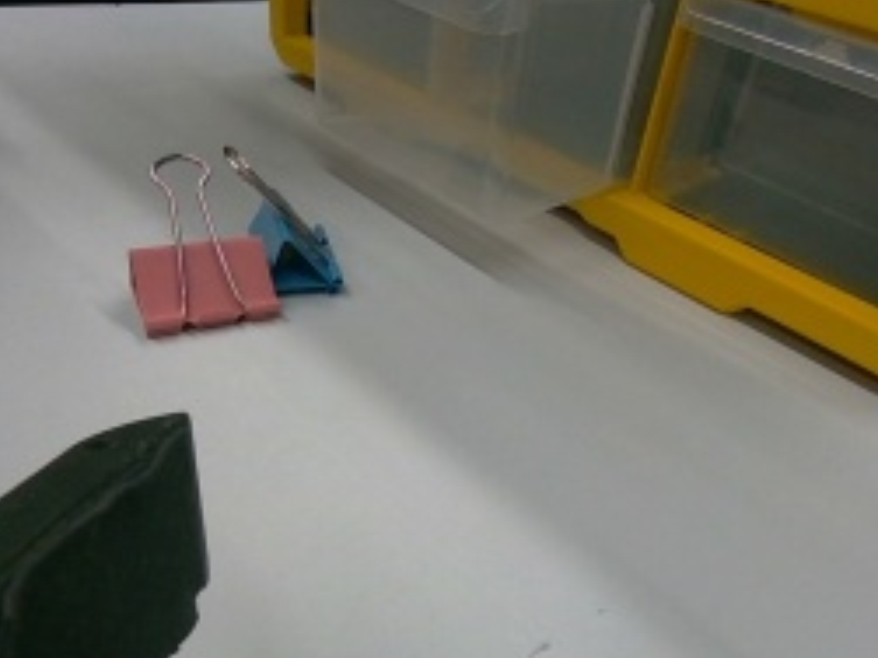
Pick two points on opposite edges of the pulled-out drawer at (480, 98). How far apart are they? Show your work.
Actual size ~ 13.6 cm
Edges: (320, 98), (648, 98)
Size in pixels = 648 - 320 = 328 px
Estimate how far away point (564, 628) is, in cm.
17.4
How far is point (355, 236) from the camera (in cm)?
30.6
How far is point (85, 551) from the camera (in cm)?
6.4
